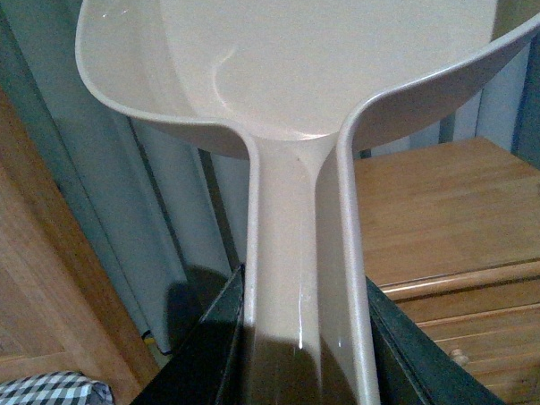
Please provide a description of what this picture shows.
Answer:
A large, glossy, pale object with a wide upper part and a narrow, handle-like lower part fills the foreground, with black gripper parts below it and curtains and wooden furniture behind.
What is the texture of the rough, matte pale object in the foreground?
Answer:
It is smooth and glossy, not rough.
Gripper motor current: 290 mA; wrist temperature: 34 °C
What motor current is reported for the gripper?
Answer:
The reported gripper motor current is 290 mA.
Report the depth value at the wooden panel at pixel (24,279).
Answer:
Approximately 39.1 centimeters.
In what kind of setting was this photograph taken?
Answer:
Indoors, in a furnished room.
